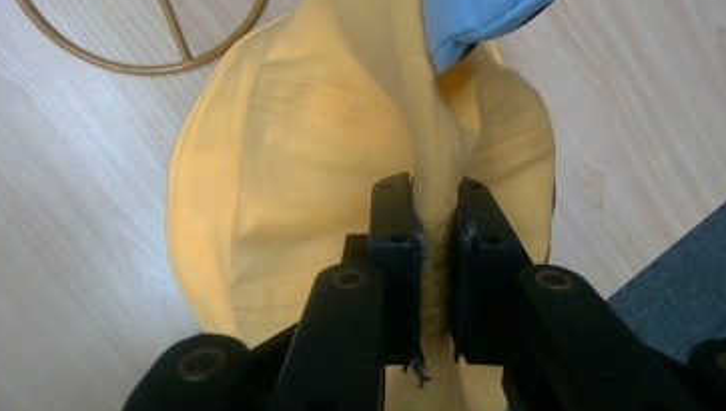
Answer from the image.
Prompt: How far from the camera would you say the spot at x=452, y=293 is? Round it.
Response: 9 centimetres from the camera.

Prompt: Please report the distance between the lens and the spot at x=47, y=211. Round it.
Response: 28 centimetres, roughly.

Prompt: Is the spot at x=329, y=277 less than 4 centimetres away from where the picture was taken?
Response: No

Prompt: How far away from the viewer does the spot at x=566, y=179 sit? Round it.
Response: That's 32 centimetres.

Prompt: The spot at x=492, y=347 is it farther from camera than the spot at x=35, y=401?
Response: No

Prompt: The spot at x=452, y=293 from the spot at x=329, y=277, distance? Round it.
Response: Roughly 3 centimetres in a straight line.

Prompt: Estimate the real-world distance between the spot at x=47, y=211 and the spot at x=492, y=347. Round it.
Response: The distance is about 30 centimetres.

